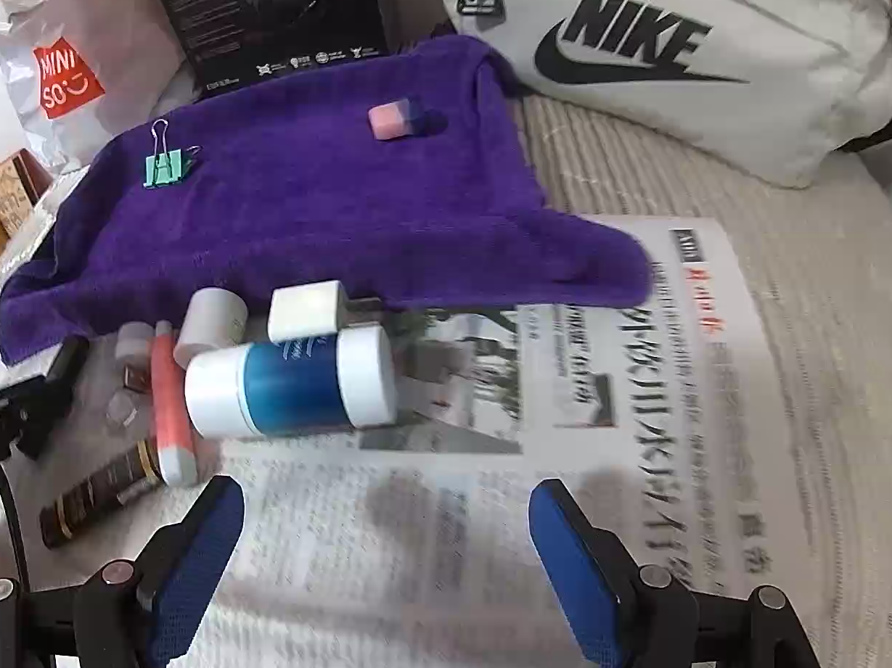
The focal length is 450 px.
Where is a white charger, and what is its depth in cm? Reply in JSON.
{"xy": [303, 309], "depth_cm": 17.5}
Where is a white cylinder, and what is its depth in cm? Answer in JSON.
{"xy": [209, 325], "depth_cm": 18.1}
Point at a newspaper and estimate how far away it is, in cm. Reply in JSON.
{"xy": [451, 598], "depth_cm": 12.9}
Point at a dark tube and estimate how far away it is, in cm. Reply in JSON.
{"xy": [102, 486], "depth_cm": 16.5}
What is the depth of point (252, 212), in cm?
25.1
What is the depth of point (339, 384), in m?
0.146
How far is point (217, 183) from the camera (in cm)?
28.0
